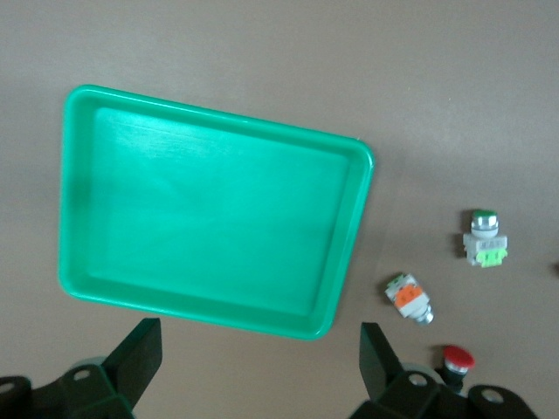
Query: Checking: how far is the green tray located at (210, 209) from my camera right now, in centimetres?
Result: 40.7
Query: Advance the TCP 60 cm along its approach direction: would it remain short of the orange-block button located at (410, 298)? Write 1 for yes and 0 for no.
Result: 0
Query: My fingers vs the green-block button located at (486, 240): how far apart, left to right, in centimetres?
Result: right by 24.9
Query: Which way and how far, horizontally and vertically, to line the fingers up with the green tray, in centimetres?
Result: left by 7.6, up by 4.5
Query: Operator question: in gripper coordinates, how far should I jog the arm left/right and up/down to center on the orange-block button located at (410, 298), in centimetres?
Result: right by 16.6, down by 6.3
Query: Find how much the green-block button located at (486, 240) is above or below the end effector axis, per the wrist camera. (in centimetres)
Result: up by 1.0
